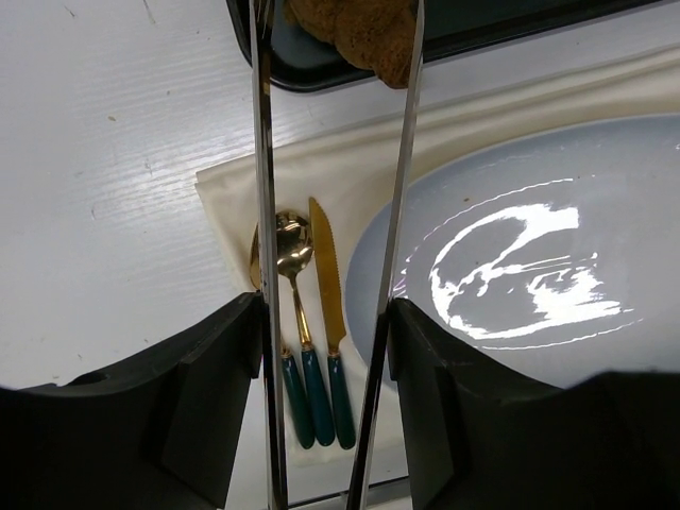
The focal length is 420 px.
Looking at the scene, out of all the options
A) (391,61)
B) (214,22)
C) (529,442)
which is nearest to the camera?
(529,442)

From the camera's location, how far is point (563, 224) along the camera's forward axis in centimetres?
28.9

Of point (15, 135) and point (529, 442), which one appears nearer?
point (529, 442)

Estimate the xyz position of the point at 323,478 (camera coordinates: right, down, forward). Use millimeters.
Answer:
(-14, 182, 343)

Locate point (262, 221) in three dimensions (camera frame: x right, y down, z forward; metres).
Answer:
(-0.050, -0.024, 0.272)

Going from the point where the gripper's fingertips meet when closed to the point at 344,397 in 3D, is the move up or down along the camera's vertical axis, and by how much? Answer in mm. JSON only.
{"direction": "down", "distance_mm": 88}

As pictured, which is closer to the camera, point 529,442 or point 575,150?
point 529,442

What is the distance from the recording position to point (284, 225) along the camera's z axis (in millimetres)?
273

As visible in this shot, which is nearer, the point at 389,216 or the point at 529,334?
the point at 389,216

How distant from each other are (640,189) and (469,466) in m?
0.30

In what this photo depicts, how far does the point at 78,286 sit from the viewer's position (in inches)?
11.51

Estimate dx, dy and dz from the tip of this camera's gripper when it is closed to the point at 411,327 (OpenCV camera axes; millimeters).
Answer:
(25, 2, -39)

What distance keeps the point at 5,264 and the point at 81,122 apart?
0.11 meters

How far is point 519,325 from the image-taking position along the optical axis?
1.011ft

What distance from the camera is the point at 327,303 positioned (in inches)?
11.72

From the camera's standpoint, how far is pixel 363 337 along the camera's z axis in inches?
10.91

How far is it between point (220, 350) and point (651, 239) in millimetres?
315

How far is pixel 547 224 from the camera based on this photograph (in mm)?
288

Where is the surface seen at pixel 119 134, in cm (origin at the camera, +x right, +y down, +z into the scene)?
(-14.3, -8.1, 26.8)

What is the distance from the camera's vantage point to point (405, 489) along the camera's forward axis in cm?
34.9

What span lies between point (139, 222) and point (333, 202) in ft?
0.43

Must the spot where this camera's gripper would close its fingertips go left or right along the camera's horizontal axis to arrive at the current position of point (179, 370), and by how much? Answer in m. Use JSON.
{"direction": "left", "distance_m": 0.026}

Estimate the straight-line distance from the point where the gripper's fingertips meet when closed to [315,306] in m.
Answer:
0.15

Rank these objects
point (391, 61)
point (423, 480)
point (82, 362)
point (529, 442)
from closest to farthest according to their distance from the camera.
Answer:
point (529, 442) → point (423, 480) → point (391, 61) → point (82, 362)

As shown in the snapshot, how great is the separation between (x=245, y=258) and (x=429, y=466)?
0.21 metres

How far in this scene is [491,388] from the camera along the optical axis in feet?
0.23

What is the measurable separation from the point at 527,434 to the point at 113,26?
0.31 metres
